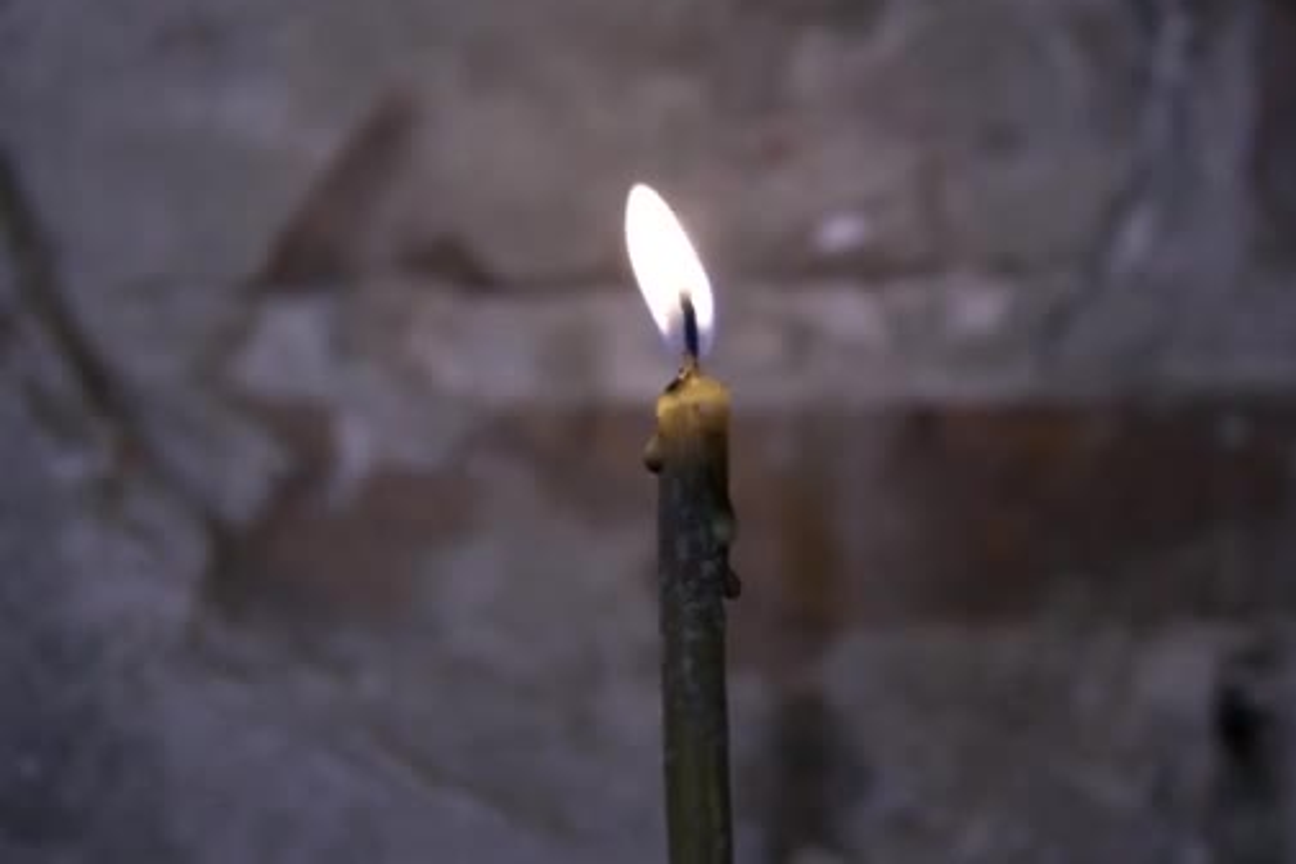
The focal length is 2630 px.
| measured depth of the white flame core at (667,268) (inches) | 11.3 |
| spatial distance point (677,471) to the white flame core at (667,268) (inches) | 1.3 |
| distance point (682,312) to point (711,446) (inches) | 0.8 |
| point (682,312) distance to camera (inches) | 10.9 |
